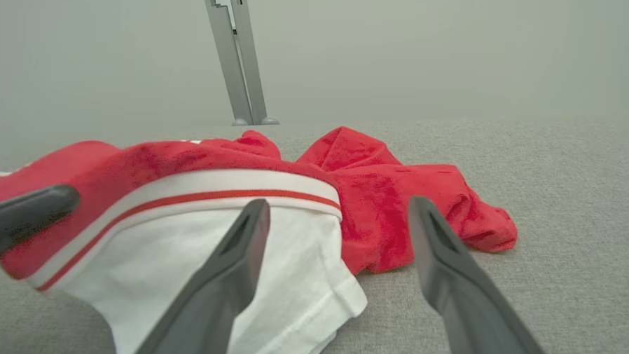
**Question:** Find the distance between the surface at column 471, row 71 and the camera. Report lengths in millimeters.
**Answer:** That's 691 mm.

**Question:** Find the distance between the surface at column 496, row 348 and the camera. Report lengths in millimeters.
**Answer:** That's 60 mm.

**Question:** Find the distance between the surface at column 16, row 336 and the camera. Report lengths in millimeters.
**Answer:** That's 202 mm.

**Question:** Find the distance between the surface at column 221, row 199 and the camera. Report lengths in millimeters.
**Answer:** That's 170 mm.

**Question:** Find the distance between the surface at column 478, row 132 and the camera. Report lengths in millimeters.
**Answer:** That's 375 mm.

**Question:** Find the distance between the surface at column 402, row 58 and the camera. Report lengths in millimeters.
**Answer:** That's 685 mm.

